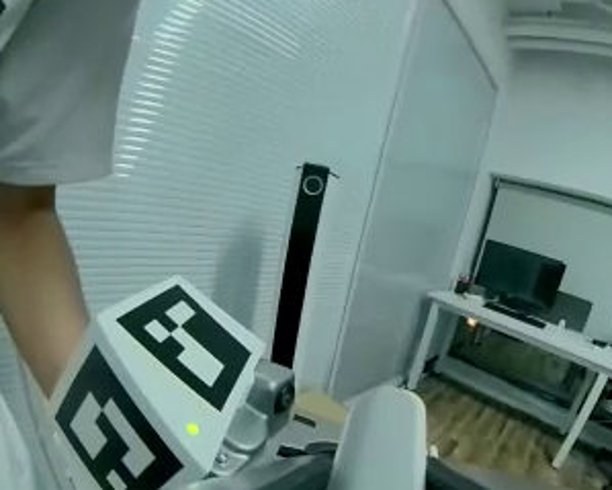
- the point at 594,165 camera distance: 5.5 feet.
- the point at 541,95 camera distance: 6.5 feet.
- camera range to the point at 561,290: 6.1 feet.
